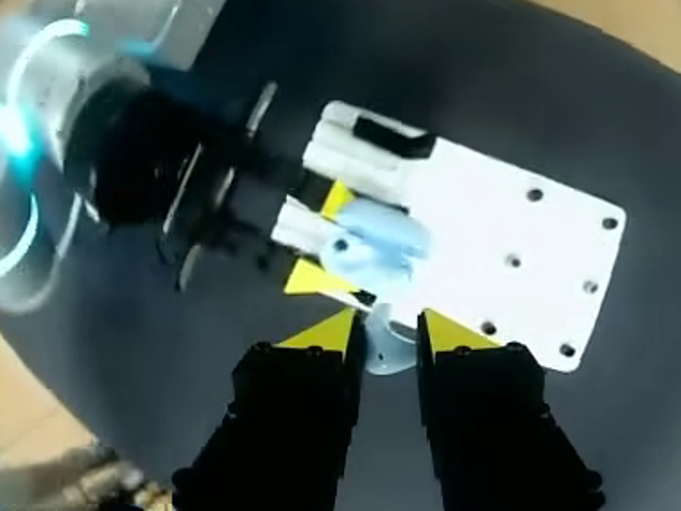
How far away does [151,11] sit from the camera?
0.367m

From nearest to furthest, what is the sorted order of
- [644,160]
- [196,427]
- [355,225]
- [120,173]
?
[120,173] < [355,225] < [644,160] < [196,427]

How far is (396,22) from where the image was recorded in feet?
1.026

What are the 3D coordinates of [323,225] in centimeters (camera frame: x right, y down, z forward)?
(-1.4, -2.5, 32.0)

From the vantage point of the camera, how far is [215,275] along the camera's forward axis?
342mm

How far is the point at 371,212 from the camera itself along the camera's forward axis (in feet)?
0.597

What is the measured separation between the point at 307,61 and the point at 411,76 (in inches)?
3.98

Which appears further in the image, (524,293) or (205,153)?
(524,293)

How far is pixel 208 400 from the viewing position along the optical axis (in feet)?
1.140

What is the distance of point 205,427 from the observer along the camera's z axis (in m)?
0.350

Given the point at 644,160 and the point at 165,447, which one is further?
the point at 165,447

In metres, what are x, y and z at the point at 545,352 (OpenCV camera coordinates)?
(0.174, 0.094, 0.294)

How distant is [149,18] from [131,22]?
0.108 feet

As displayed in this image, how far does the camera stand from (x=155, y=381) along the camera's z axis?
1.170ft

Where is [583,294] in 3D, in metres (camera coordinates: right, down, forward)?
(0.210, 0.045, 0.287)

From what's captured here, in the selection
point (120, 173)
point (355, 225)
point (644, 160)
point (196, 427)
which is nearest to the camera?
point (120, 173)

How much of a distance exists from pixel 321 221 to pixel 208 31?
0.247m

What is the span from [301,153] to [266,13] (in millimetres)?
164

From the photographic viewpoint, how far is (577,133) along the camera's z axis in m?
0.289

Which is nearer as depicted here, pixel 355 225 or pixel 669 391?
pixel 355 225

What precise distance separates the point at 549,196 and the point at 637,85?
173 millimetres

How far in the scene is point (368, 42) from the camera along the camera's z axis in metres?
0.317

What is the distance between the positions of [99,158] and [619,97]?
1.386 ft
